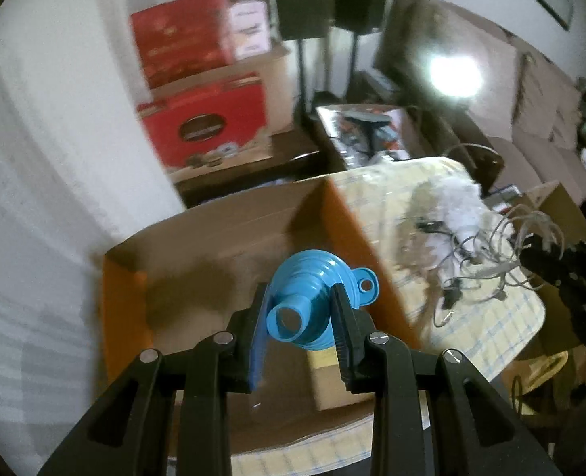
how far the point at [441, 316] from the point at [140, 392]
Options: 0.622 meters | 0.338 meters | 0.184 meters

0.338 meters

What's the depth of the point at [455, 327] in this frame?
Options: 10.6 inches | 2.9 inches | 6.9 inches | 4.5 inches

10.6 inches

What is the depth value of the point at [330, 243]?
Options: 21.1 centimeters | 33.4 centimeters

33.4 centimeters

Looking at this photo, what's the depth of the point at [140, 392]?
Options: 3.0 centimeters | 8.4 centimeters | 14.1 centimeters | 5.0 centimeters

5.0 centimeters

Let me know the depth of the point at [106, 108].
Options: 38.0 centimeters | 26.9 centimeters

26.9 centimeters

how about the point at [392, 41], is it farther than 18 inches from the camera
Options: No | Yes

Yes

